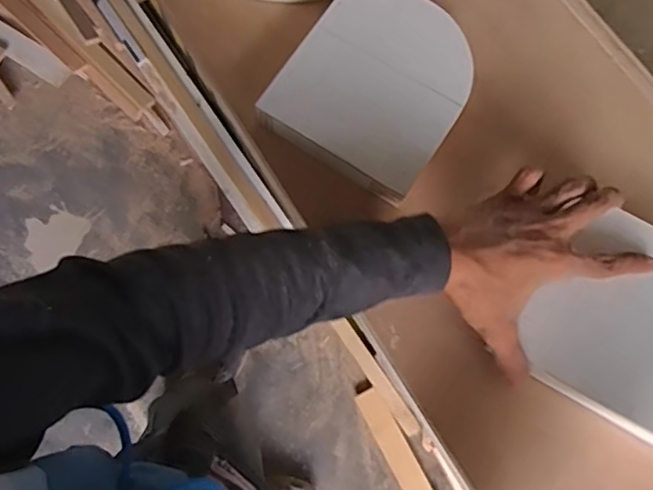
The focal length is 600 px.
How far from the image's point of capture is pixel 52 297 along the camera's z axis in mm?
307

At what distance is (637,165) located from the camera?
0.549 m

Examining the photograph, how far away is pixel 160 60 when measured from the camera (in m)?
1.449

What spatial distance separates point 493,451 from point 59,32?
1.438m

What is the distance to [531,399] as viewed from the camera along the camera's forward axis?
493mm

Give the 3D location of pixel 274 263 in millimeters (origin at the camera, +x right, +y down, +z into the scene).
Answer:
(-35, 12, 390)

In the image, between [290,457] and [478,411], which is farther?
[290,457]

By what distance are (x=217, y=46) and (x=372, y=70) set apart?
15.8cm

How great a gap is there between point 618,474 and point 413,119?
32.5cm

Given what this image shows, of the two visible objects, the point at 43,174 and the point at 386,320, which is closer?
the point at 386,320

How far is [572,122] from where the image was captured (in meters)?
0.558

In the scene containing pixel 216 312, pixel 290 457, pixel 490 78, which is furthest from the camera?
pixel 290 457

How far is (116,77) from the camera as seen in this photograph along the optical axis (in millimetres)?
1469

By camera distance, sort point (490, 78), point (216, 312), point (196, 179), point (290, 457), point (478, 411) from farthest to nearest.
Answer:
point (196, 179), point (290, 457), point (490, 78), point (478, 411), point (216, 312)

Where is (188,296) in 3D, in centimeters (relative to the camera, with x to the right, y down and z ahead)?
(-8.7, 3.2, 36.6)

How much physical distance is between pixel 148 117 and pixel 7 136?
36.3 cm

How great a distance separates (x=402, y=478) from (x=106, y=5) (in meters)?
1.321

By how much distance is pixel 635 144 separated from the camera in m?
0.548

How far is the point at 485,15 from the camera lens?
583 millimetres

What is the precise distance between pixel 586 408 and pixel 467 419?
0.294 ft

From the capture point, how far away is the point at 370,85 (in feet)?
1.724

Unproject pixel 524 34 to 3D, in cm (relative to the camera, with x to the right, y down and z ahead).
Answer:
(18.5, -20.0, 57.8)
